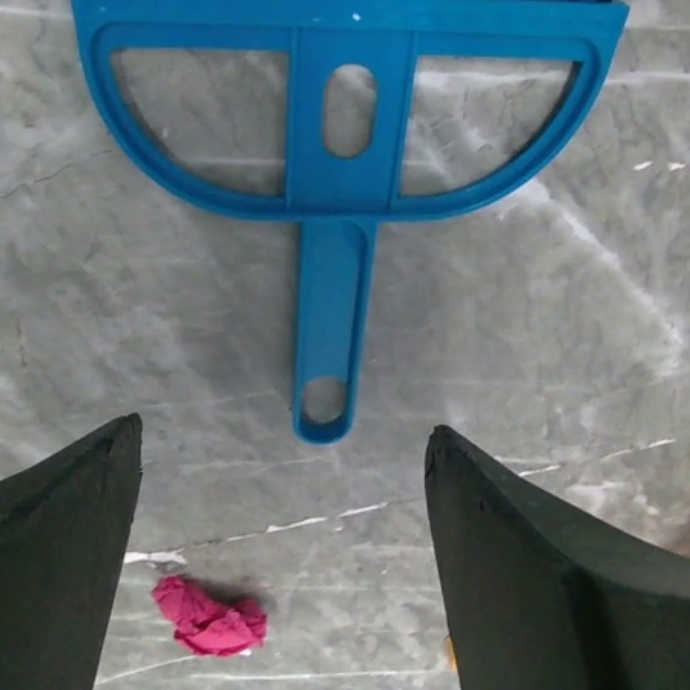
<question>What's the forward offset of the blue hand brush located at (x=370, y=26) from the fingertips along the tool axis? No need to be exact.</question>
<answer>5cm.</answer>
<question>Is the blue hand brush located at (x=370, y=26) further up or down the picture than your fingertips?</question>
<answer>Up.</answer>
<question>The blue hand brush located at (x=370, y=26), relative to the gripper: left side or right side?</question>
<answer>Right.</answer>
